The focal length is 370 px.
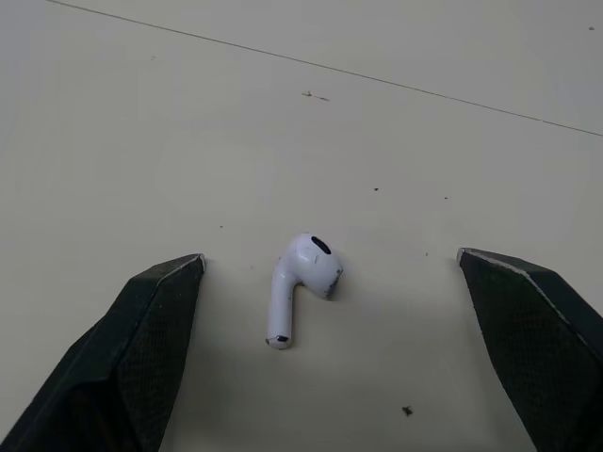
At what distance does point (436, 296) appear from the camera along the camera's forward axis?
4.28 inches

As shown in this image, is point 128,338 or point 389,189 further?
point 389,189

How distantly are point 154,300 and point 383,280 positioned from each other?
6.6 centimetres

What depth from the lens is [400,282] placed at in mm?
110

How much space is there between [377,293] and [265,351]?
36 millimetres

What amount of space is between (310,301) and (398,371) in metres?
0.030

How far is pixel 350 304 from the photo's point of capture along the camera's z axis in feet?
0.347

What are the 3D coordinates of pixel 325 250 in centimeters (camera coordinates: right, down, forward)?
(0.6, 0.7, 10.8)

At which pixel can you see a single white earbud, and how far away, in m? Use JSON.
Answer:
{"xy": [304, 260], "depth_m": 0.105}

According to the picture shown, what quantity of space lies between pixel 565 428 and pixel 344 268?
62mm

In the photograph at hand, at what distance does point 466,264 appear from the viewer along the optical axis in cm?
10.7

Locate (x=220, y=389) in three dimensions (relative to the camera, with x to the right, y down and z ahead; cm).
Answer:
(-2.1, 4.1, 9.2)

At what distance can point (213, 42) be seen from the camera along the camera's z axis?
0.577ft

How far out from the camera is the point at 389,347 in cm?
10.1

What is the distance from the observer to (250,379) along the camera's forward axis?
0.094 meters

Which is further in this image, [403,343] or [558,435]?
[403,343]

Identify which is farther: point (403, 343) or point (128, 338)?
point (403, 343)

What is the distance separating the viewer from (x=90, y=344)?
61mm
